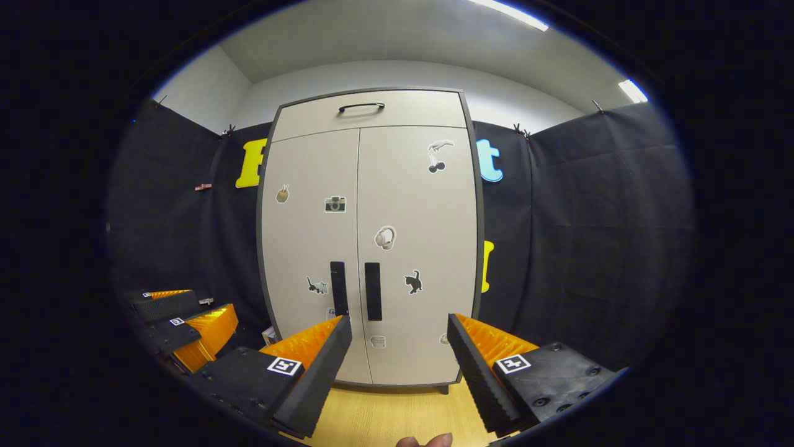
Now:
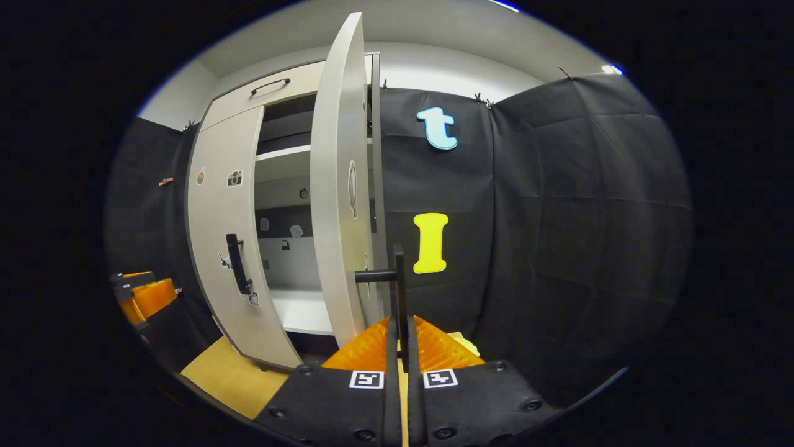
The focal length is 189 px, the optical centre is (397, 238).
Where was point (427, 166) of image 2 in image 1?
hidden
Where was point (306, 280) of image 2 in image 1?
hidden
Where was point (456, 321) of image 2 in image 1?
hidden
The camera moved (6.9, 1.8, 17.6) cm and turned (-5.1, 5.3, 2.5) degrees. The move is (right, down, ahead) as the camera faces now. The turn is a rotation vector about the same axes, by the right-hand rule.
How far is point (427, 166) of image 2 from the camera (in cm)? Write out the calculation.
Same point in image 1: hidden, so can't triangulate
Depth ≈ 65.5 cm
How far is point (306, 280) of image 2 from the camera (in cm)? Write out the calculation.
Same point in image 1: hidden, so can't triangulate
Depth ≈ 59.1 cm
